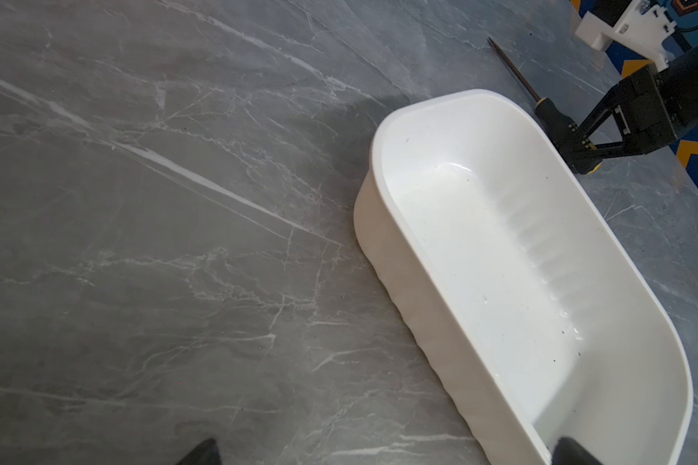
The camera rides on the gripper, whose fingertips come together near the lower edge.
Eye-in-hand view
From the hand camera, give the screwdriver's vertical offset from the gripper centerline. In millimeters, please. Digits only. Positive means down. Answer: -48
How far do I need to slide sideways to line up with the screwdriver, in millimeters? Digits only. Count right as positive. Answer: 192
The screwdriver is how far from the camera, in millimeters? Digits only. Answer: 383
